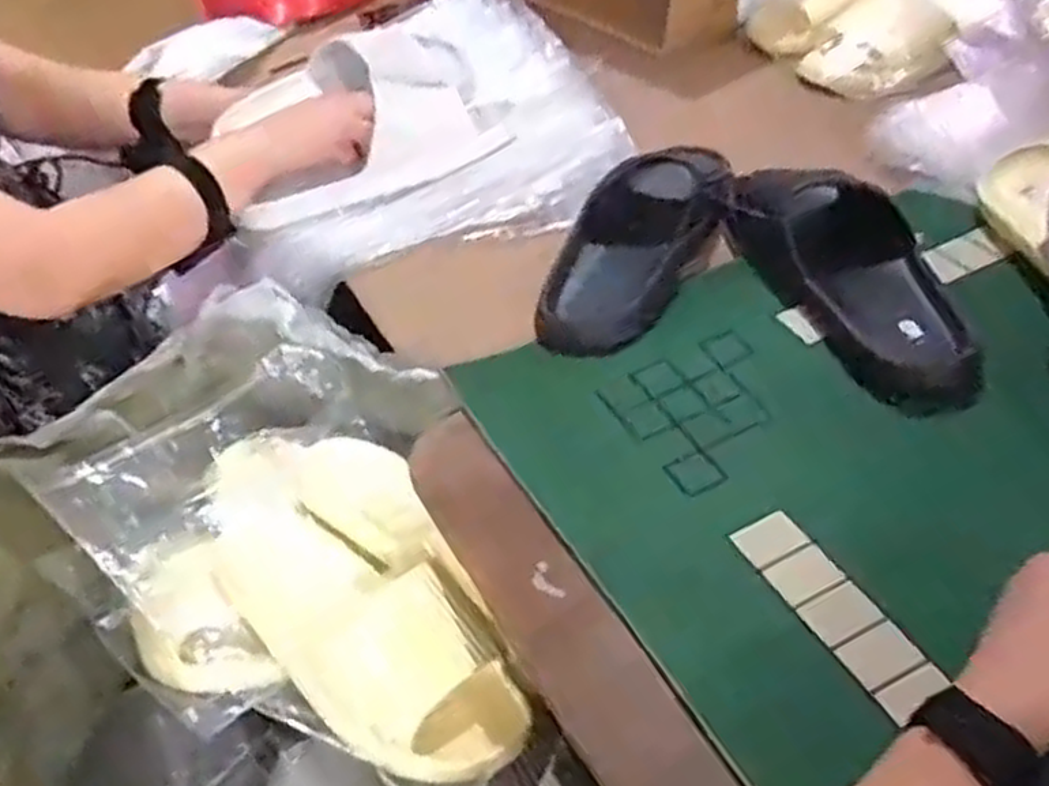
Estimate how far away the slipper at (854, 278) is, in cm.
71.8
